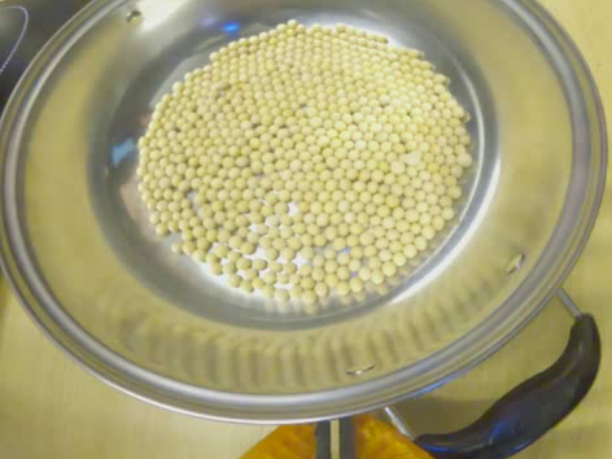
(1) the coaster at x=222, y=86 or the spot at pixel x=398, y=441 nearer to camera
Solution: No coaster in view
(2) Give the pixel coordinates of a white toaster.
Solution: Not in view
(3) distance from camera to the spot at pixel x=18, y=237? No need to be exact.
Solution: About 15 centimeters
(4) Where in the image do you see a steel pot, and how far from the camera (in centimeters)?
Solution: x=298, y=160, 21 centimeters
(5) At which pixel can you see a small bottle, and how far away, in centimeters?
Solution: Not in view
